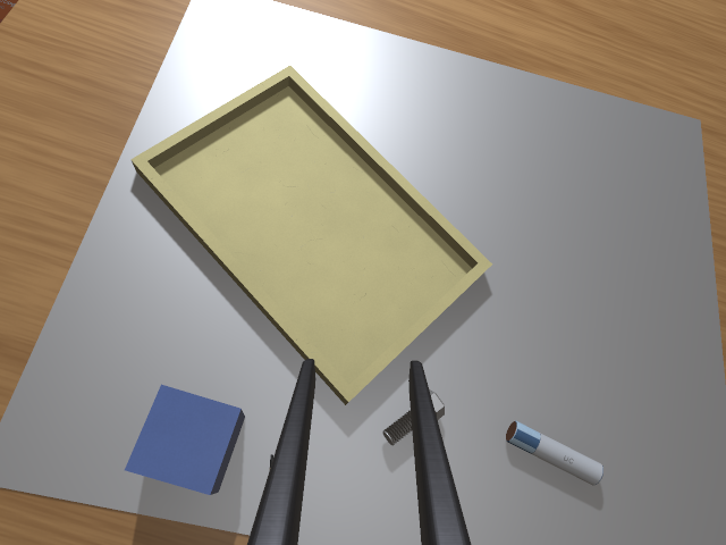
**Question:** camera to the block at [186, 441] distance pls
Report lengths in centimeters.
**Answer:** 18.7 cm

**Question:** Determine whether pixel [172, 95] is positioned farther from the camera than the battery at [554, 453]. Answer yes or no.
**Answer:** yes

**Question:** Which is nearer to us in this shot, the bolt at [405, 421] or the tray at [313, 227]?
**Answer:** the bolt

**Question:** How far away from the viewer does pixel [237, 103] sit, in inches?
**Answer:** 10.6 in

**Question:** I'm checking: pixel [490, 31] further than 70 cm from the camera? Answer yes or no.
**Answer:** no

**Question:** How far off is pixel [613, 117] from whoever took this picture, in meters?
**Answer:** 0.324 m

